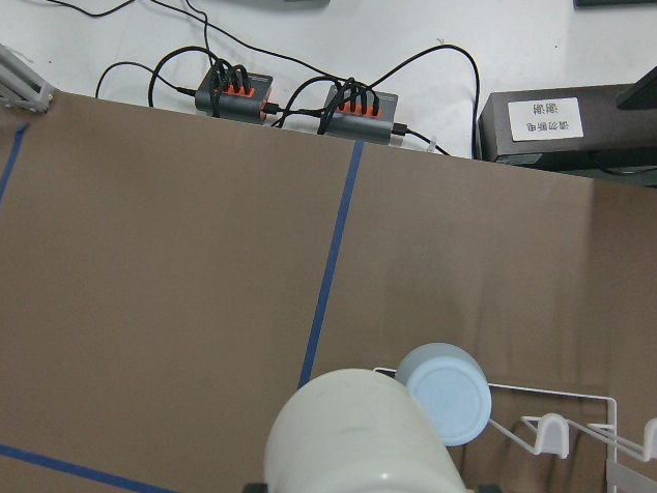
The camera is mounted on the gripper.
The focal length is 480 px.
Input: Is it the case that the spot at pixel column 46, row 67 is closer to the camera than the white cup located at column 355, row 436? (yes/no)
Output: No
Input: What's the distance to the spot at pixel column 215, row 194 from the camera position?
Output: Approximately 53.6 cm
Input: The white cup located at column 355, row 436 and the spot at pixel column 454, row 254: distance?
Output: Approximately 37.4 cm
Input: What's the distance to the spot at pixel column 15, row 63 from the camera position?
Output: Approximately 50.5 cm
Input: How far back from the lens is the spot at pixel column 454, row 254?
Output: Approximately 49.9 cm
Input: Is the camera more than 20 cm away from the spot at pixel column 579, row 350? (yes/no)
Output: Yes
